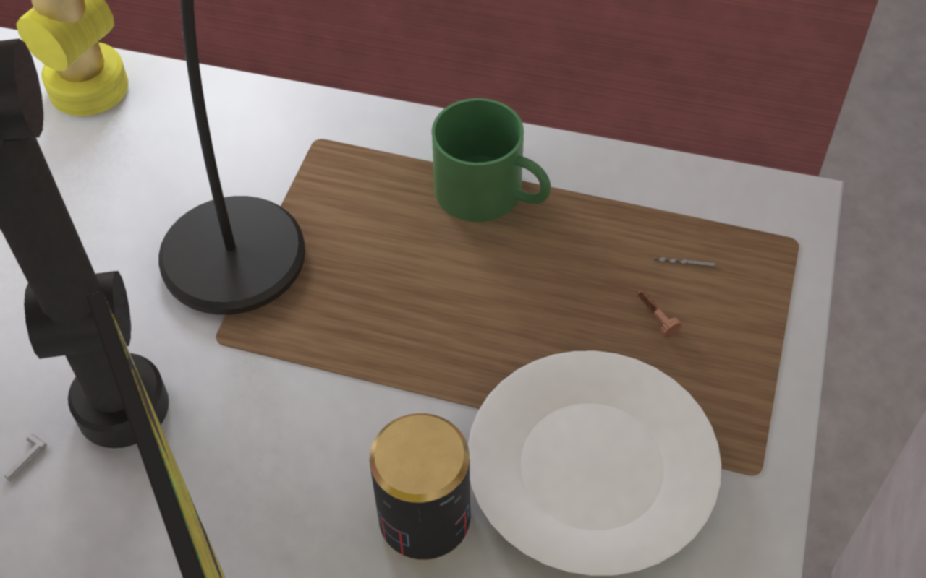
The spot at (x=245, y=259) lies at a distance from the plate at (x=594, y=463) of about 37.2 cm.
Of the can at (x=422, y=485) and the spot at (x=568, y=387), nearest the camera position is the can at (x=422, y=485).
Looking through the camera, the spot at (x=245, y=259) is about 110.8 cm away.
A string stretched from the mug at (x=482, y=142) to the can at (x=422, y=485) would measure 43.1 cm.
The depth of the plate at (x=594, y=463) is 99.3 cm.
